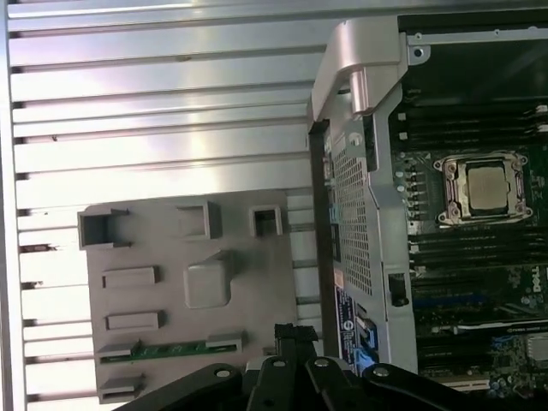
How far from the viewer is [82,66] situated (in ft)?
1.219

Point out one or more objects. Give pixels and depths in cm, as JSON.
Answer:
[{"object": "tall post", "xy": [208, 283], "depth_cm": 22.3}, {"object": "computer case", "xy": [359, 60], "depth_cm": 20.7}, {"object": "fixture plate", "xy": [171, 248], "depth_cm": 35.8}]

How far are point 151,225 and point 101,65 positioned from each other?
0.187 meters

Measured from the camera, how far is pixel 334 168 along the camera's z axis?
1.033 feet

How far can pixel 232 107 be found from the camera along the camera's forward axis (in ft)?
1.223

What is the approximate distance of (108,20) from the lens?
37.2cm

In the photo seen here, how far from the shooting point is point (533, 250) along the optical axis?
354 mm

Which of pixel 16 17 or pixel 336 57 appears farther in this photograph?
pixel 16 17

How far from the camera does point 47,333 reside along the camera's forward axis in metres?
0.361

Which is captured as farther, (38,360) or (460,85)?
(38,360)

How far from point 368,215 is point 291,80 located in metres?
0.217

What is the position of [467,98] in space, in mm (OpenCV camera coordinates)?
(203, -117, 351)

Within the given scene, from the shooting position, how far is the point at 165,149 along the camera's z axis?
1.213ft

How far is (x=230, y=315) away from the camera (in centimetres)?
35.7

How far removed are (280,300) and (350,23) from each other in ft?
0.863

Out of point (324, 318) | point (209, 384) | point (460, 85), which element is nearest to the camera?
point (209, 384)

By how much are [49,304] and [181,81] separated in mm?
281

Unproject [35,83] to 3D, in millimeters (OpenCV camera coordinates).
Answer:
(-261, -140, 370)
